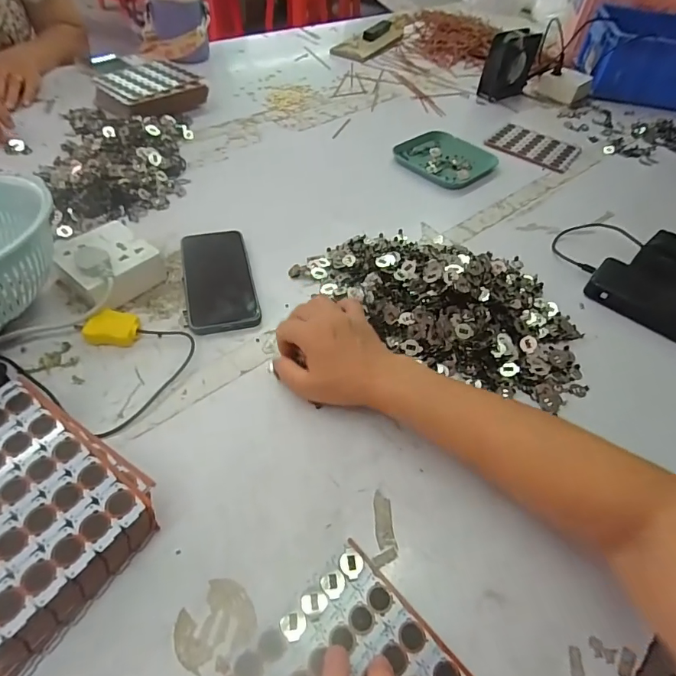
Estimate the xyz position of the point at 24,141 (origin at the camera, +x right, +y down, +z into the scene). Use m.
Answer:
(-0.493, -0.310, 0.690)

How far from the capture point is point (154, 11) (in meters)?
0.862

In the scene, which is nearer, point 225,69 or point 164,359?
point 164,359

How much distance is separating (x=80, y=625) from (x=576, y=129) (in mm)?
1031

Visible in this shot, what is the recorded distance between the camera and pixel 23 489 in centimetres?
29.0

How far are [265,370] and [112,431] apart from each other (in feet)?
0.474

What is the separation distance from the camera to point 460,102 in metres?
0.900

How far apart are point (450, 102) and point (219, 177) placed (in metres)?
0.526

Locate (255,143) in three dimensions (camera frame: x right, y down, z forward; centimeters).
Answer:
(-13.9, -32.5, 73.2)

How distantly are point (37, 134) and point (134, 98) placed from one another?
166 millimetres

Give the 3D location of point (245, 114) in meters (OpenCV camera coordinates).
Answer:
(-0.167, -0.406, 0.796)

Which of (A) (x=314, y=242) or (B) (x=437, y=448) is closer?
(B) (x=437, y=448)

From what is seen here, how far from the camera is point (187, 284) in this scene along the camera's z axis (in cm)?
49.8

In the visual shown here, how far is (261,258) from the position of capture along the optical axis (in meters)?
0.540

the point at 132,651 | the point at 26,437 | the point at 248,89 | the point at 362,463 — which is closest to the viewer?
the point at 132,651

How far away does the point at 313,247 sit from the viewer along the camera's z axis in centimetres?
56.4

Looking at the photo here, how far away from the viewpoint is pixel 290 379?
1.367 feet

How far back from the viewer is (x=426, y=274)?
0.496 metres

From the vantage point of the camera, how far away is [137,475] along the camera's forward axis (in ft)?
0.992

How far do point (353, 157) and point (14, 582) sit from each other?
0.683 meters

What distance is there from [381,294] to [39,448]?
1.146 feet

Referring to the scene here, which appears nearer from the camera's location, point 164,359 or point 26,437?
point 26,437

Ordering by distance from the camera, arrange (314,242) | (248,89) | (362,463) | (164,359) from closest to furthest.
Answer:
(362,463) → (164,359) → (314,242) → (248,89)
